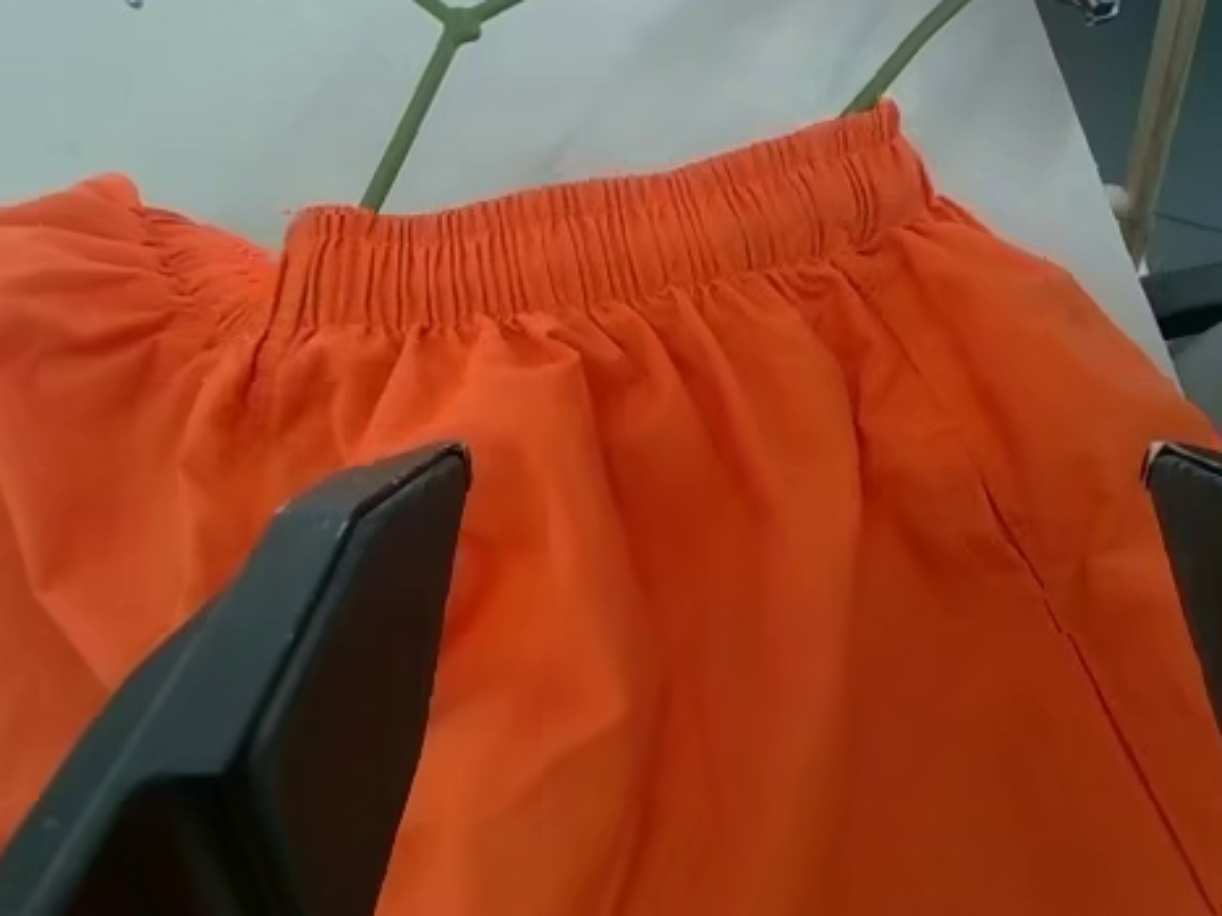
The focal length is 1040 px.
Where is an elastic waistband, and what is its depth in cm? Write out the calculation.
Location: (809, 194)
Edge pixels: (277, 289), (921, 172)
Size in the image = √((921 − 277)² + (289 − 172)²) = 655 px
Real size ≈ 15.0 cm
Distance = focal length × real size ÷ size in the image = 1040 × 15.0 ÷ 655 = 23.8 cm
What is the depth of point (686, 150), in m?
0.284
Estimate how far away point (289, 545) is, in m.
0.076
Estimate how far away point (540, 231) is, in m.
0.236
